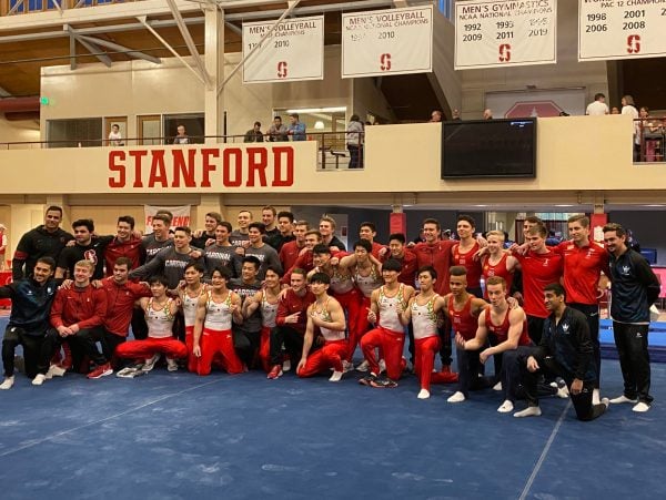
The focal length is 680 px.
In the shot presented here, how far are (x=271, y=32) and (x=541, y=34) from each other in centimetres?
617

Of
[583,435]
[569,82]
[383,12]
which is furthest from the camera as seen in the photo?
[569,82]

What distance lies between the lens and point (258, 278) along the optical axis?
320 inches

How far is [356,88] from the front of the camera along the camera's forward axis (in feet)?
60.0

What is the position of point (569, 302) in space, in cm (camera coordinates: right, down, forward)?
(226, 50, 648)

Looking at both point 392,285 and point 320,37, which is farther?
point 320,37

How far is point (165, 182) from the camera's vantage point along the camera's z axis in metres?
17.7

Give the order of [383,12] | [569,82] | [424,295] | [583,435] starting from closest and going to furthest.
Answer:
[583,435]
[424,295]
[383,12]
[569,82]

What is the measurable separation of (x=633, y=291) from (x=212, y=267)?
4.70 m

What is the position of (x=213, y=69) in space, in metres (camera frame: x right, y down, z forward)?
(-3.09, -4.68, 17.56)

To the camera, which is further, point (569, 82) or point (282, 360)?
point (569, 82)

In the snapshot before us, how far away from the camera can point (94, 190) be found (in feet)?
60.1

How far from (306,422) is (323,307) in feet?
6.30

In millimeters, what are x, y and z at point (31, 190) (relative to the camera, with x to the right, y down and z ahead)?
(-8413, -1673, 18938)

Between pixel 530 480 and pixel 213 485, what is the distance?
2.03 metres

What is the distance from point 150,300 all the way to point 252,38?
1014 centimetres

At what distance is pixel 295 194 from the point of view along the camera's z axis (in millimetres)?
17078

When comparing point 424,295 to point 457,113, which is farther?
point 457,113

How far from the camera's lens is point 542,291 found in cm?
670

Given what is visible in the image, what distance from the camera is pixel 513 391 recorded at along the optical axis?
20.4ft

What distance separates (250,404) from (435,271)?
2617mm

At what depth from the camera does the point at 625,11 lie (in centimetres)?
1305

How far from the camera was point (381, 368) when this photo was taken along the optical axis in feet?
25.3
